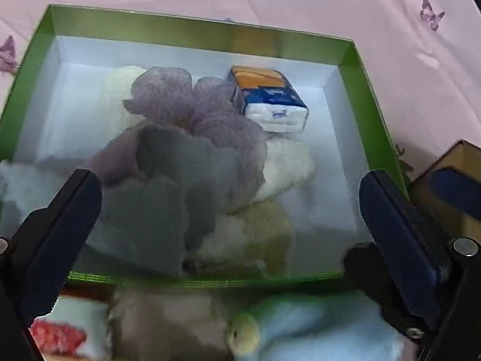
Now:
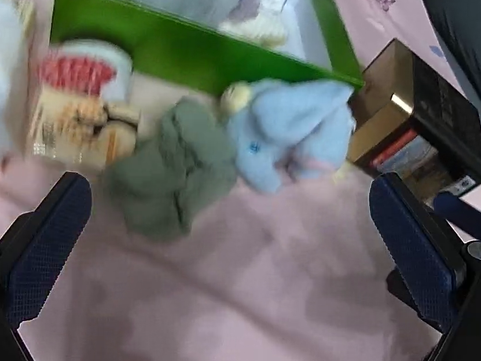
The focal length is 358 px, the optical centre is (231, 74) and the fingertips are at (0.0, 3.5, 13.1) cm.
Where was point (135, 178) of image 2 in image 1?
out of view
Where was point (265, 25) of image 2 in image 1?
[281, 174]
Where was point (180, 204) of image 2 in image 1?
out of view
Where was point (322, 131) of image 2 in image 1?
out of view
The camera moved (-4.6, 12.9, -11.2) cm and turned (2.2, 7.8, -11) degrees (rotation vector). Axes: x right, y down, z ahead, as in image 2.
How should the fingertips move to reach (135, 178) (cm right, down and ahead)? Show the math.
In image 1: out of view, so can't triangulate
Depth by eye ≈ 19.8 cm
Right of the camera ≈ -5.6 cm
Down from the camera ≈ 6.1 cm
Offset = (right, down, depth) − fingertips = (-5.6, 6.1, 19.8) − (0.0, 3.5, 13.1) = (-5.6, 2.6, 6.7) cm
Would the fingertips close on that exact spot? no
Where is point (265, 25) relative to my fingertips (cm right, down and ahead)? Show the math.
In image 1: (281, 174)
Lens distortion: small
Without the rotation = (281, 174) rotated by (-2.2, -7.8, 11) degrees = (211, 191)
Disparity in y = 191 − 25 = 166 px
Pixels from centre = 191 − 74 = 117 px
Depth = (focal length × move down − pixels from centre × move ahead) / disparity = (358 × 12.9 − 117 × (-11.2)) / 166 = (4618.2 − (-1310.4)) / 166 = 5928.6 / 166 = 35.7 cm
Right of the camera = (x − centre x) × depth / focal length = (265 − 231) × 35.7 / 358 = 3.4 cm
Down from the camera = (y − centre y) × depth / focal length = (25 − 74) × 35.7 / 358 = -4.9 cm
Offset = (right, down, depth) − fingertips = (3.4, -4.9, 35.7) − (0.0, 3.5, 13.1) = (3.4, -8.4, 22.6) cm
Would the fingertips close on that exact spot? no
